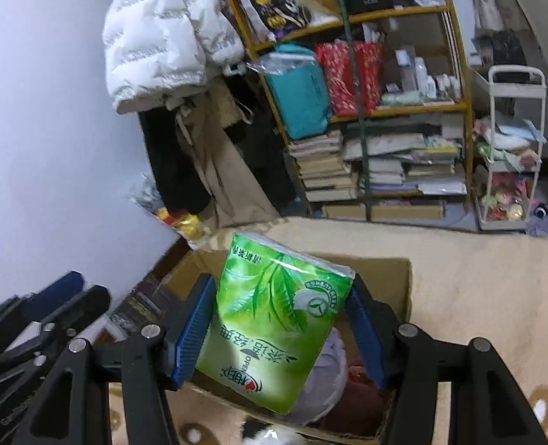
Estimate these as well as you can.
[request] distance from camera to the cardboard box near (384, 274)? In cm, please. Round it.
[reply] Approx. 21 cm
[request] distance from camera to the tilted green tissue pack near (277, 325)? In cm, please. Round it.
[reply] Approx. 10 cm
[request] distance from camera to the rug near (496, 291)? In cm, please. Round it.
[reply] Approx. 23 cm
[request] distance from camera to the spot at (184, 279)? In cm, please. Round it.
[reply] Approx. 30 cm
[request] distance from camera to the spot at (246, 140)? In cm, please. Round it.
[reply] Approx. 104 cm
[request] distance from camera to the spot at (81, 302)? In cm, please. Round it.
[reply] Approx. 12 cm
